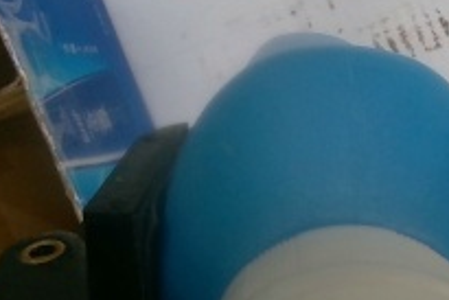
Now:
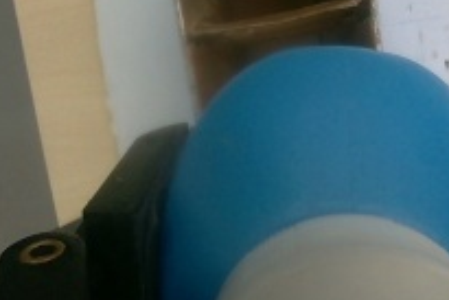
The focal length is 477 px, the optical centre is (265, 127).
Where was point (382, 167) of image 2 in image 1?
moved
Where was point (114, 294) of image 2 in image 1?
on the gripper
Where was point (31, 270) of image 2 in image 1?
on the gripper
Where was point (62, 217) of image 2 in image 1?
out of view
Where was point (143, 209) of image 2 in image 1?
on the gripper
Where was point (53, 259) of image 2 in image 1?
on the gripper
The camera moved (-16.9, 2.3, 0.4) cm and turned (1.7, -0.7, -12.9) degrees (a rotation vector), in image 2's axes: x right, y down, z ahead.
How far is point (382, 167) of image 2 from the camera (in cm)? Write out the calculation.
Same point in image 1: it moved, so can't triangulate
Estimated depth: about 7.2 cm
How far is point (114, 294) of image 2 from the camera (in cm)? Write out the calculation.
Same point in image 1: it moves with the camera, so can't triangulate
Estimated depth: about 7.5 cm
